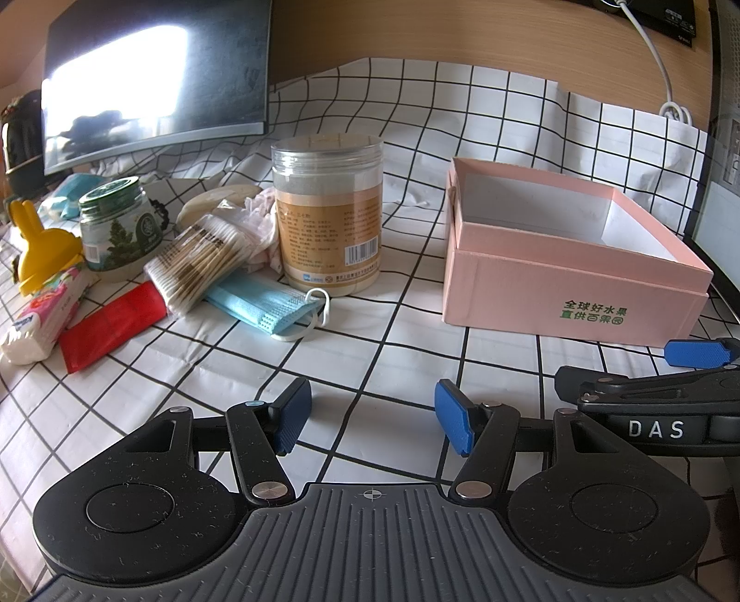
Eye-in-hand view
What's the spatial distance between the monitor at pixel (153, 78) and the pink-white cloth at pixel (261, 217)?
0.39 m

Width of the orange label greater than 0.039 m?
yes

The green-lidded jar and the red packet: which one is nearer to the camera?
The red packet, it seems.

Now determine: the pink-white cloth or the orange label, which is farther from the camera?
The pink-white cloth is further.

